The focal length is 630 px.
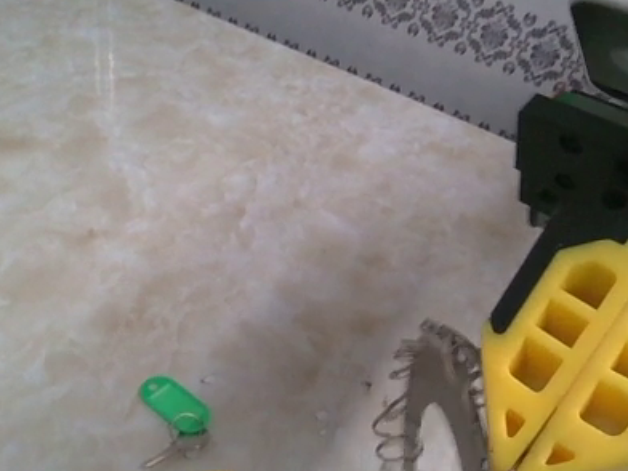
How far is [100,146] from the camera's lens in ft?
1.781

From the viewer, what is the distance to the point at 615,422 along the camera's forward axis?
14.1 centimetres

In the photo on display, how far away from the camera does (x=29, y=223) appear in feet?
1.512

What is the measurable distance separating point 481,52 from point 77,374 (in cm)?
55.8

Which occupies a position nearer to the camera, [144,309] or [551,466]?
[551,466]

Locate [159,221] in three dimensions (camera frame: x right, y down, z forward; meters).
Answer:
(-0.119, -0.010, 0.487)

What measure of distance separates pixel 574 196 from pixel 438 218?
378 mm

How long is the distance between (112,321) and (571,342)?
323mm

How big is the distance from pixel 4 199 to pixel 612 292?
1.469ft

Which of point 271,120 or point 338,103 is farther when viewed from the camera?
point 338,103

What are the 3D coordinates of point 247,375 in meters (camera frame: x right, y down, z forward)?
(-0.042, 0.089, 0.395)

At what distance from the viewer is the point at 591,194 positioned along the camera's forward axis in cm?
15.7

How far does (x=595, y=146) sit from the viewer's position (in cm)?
16.2

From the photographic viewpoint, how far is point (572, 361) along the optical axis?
0.143 meters

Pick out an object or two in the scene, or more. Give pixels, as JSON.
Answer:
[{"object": "keyring", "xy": [175, 404]}]

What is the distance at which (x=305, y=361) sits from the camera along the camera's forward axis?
41.3 cm

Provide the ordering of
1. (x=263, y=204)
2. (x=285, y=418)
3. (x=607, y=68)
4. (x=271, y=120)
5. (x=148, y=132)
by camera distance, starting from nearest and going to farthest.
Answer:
(x=607, y=68) < (x=285, y=418) < (x=263, y=204) < (x=148, y=132) < (x=271, y=120)

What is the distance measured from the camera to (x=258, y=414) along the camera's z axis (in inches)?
14.81
